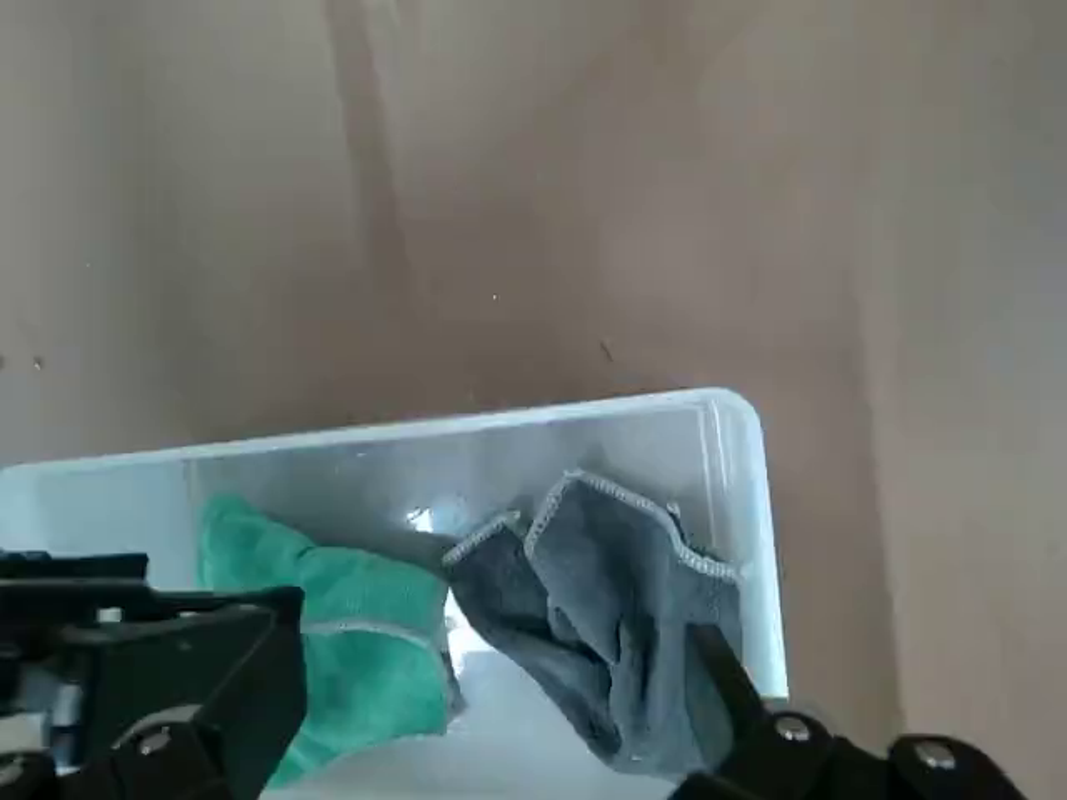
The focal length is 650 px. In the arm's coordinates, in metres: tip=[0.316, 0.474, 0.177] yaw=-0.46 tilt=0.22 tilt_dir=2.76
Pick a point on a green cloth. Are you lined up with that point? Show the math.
Green cloth: pixel (372, 607)
Going straight down, the gripper lands at: (591, 472)
Offset right in the picture ~ -0.093 m
Offset up in the picture ~ -0.055 m
Picture right, in the arm's axes = (cos(yaw), sin(yaw)) = (cos(-0.46), sin(-0.46)) = (0.896, -0.444)
Picture up, in the arm's axes = (-sin(yaw), cos(yaw)) = (0.444, 0.896)
Move = offset right * picture right + offset up * picture up = -0.093 * (0.896, -0.444) + (-0.055) * (0.444, 0.896) = (-0.108, -0.008) m
Goal = tip + move = (0.316, 0.474) + (-0.108, -0.008) = (0.208, 0.466) m
Length of the move = sqrt((-0.108)**2 + (-0.008)**2) = 0.108 m
Lined up (within 0.02 m)? 0.108 >= 0.02, so no
